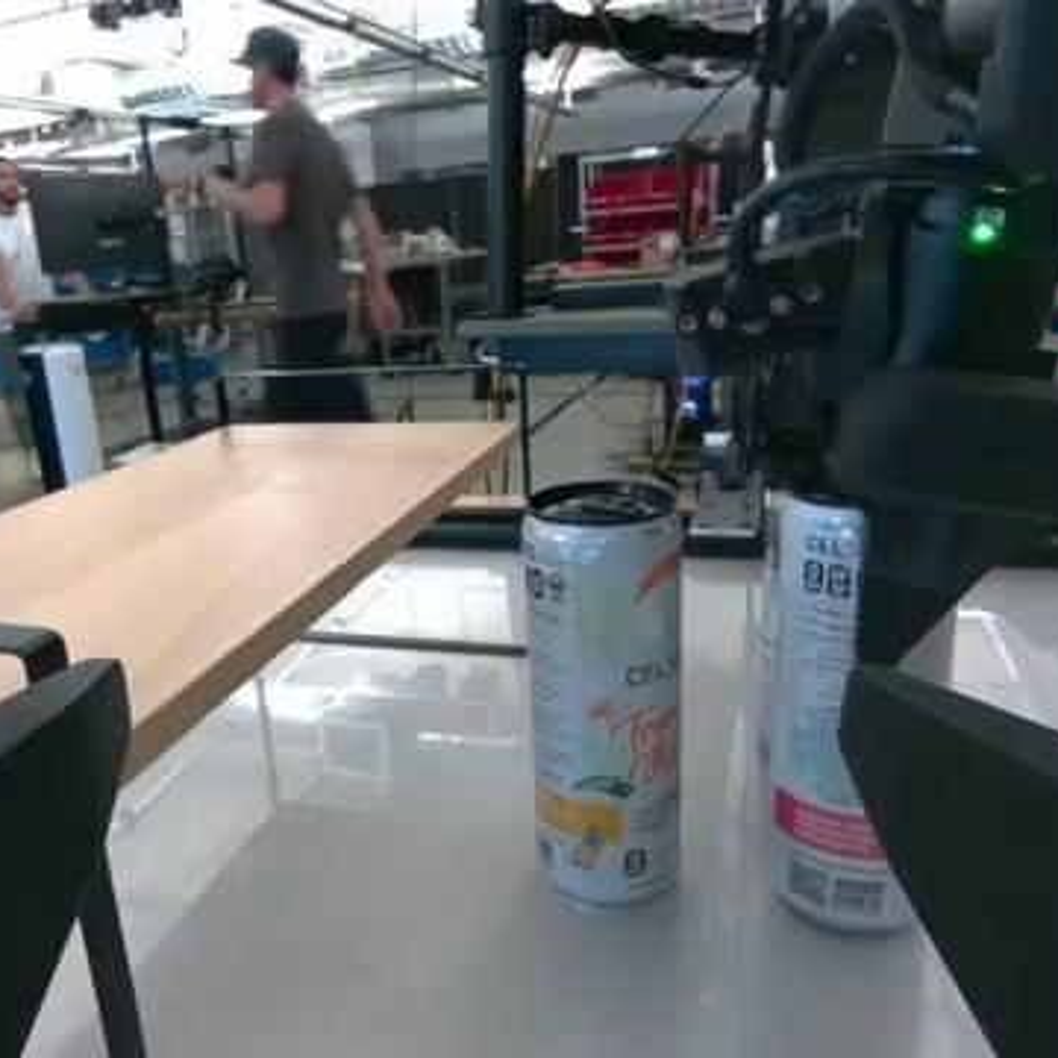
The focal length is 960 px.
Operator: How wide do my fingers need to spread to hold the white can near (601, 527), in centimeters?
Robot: ~5.3 cm
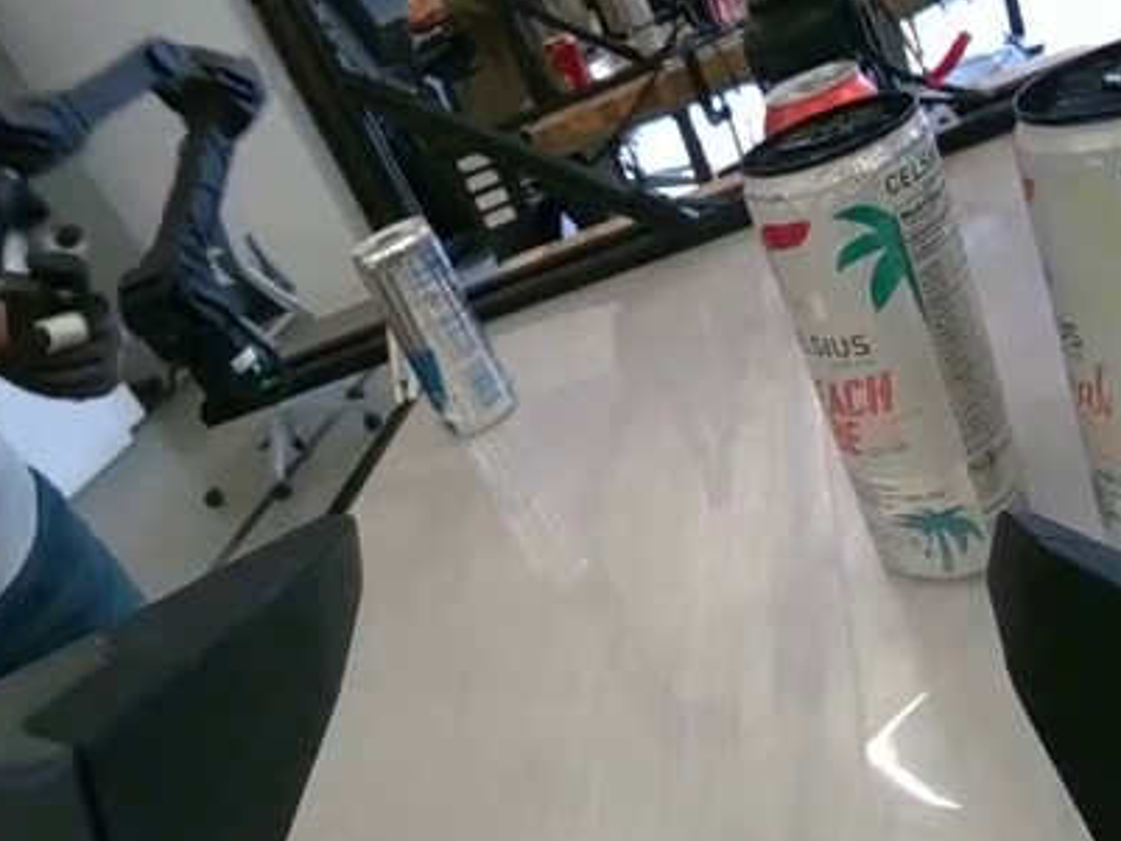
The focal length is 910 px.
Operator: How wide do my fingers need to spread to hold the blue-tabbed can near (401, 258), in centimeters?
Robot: ~5.1 cm
